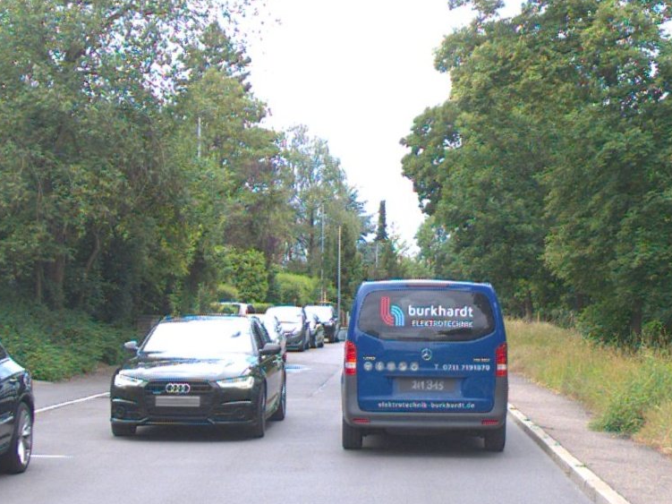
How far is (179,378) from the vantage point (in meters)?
17.4

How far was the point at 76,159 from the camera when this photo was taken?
109 feet

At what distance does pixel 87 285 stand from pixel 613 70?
14.1 m

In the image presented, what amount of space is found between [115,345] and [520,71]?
41.1 ft

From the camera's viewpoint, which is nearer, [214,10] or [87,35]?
[87,35]

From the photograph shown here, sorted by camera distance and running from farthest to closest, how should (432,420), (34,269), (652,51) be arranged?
1. (652,51)
2. (34,269)
3. (432,420)

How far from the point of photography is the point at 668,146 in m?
35.6

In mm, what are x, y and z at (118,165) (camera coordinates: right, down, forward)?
(-4753, -1819, 32346)

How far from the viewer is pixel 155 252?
38342 mm

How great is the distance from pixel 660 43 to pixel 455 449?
81.6 ft

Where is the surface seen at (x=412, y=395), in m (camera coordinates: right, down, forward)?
(0.80, 1.44, 15.14)

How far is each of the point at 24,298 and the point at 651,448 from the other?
1932 cm

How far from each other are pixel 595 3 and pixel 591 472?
84.6ft

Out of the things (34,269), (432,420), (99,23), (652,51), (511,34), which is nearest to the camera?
(432,420)

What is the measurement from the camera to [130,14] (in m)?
31.0

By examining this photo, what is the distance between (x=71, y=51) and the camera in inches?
1187

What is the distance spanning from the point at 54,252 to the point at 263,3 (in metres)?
7.65

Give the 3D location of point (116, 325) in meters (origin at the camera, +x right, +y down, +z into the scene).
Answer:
(-5.44, 1.76, 36.48)

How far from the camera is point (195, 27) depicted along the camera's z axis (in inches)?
1462

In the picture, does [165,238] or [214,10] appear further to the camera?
[165,238]

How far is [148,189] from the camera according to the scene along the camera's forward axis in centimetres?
3892

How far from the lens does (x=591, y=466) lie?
45.6 ft
